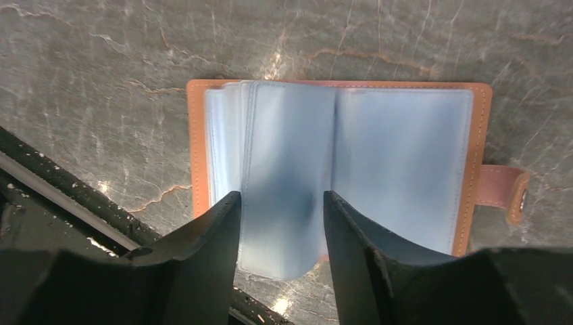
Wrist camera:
Which is farther from the spot the photo was taken from, pixel (46, 199) or pixel (337, 42)?
pixel (46, 199)
